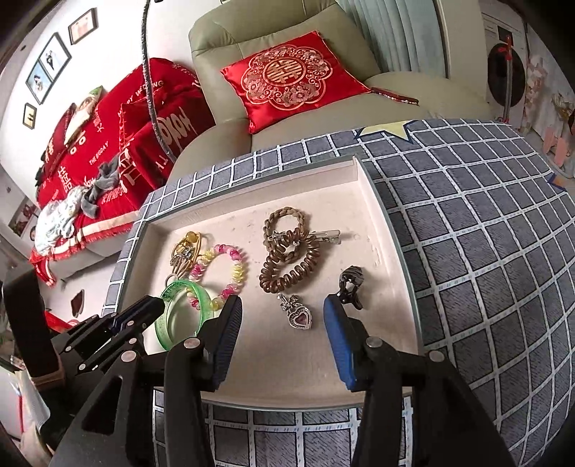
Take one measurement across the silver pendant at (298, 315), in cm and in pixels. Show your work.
Physical size ~ 2.9 cm
Edge pixels: (289, 296), (305, 329)
Size in the image = sqrt((305 - 289)**2 + (329 - 296)**2) = 37 px
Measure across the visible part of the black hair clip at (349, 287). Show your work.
Physical size ~ 2.8 cm
Edge pixels: (349, 303), (351, 266)
Size in the image = sqrt((351 - 349)**2 + (303 - 266)**2) = 37 px
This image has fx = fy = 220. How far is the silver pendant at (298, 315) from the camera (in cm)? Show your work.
Distance = focal length * physical size / size in the image = 220 * 2.9 / 37 = 17.2 cm
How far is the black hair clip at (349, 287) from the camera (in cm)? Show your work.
Distance = focal length * physical size / size in the image = 220 * 2.8 / 37 = 16.6 cm
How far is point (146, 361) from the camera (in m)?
0.068
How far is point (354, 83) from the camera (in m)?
0.542
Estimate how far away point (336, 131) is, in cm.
45.6
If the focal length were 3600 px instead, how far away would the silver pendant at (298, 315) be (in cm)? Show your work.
Distance = focal length * physical size / size in the image = 3600 * 2.9 / 37 = 282.2 cm
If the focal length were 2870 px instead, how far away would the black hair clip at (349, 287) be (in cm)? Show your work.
Distance = focal length * physical size / size in the image = 2870 * 2.8 / 37 = 217.2 cm
